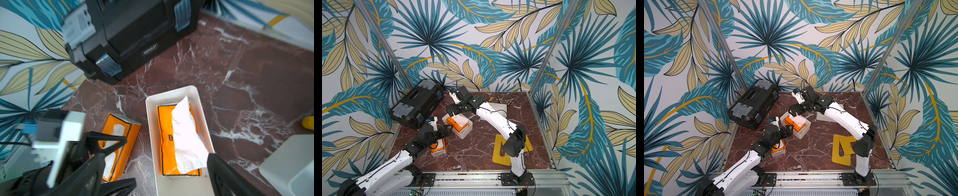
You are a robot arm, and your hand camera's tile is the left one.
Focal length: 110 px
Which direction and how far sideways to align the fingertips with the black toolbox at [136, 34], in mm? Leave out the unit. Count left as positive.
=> 53
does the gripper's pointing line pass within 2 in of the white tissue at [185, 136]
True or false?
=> False.
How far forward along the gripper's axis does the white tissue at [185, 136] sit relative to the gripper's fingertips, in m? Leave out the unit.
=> 0.117
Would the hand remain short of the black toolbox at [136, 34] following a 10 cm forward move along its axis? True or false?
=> True.
